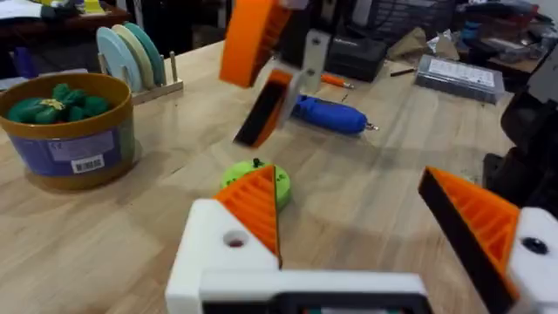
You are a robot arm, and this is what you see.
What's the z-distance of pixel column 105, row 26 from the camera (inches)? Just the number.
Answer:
54.6
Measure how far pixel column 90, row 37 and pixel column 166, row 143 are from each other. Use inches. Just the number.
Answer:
53.3
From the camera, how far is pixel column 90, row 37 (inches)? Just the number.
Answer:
58.9
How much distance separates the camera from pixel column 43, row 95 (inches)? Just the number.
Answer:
15.7
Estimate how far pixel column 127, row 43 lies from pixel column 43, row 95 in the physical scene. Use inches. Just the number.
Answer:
7.0
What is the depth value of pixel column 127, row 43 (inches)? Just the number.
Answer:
20.9
